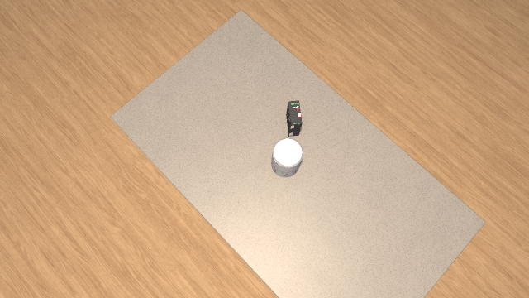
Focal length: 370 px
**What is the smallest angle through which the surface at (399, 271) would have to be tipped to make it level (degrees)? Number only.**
0

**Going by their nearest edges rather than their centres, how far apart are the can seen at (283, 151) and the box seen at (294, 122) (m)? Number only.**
0.041

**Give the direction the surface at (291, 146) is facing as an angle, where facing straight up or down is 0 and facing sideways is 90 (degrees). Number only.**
0

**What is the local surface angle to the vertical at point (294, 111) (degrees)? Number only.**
89

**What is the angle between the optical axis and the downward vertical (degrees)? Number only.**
17

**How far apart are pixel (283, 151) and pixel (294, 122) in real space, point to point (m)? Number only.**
0.089

